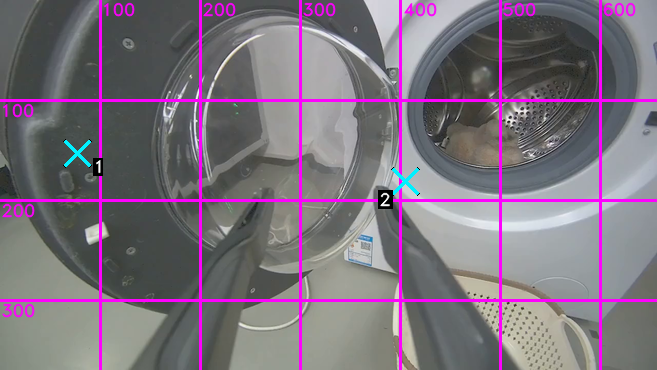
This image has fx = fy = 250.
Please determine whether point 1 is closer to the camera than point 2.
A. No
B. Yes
B. Yes
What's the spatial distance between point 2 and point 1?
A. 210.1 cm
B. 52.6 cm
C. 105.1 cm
B. 52.6 cm
